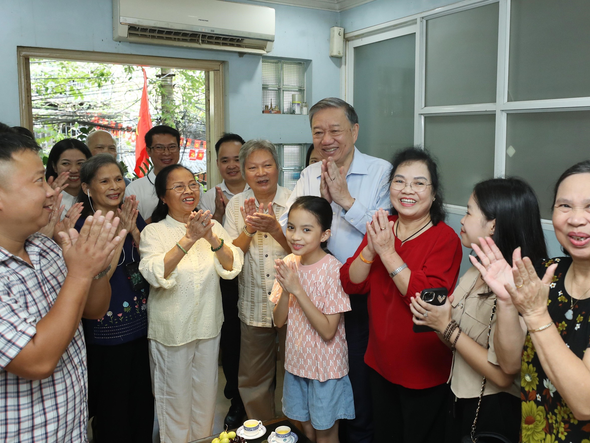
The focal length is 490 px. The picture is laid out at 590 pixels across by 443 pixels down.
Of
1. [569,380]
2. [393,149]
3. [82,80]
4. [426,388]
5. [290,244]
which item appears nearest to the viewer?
[569,380]

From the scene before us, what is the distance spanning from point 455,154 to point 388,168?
1550 millimetres

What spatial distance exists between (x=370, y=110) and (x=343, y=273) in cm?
291

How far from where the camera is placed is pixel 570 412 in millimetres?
1249

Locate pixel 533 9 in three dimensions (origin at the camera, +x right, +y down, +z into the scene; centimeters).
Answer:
(151, -134, 306)

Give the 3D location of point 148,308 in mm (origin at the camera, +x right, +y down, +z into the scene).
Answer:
(-716, 426, 2414)

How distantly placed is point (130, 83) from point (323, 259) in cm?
501

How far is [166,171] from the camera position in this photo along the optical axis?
2.49 m

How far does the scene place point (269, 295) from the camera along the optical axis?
2.53 metres

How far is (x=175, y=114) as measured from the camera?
6.31 meters

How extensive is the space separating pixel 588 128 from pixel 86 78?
5498 millimetres

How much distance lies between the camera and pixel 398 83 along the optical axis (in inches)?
168

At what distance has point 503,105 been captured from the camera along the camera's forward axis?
10.6 feet

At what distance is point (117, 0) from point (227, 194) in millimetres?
1780

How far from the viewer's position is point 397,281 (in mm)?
1789

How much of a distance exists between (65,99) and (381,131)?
3.92 metres

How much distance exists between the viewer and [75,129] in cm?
611

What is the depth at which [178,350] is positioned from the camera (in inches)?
94.0

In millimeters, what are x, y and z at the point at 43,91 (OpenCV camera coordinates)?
(-2989, -1542, 5897)

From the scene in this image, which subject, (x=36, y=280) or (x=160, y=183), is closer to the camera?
(x=36, y=280)

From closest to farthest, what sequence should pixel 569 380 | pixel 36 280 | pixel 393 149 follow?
pixel 569 380 < pixel 36 280 < pixel 393 149

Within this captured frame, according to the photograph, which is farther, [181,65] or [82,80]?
[82,80]

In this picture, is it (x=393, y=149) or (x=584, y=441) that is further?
(x=393, y=149)
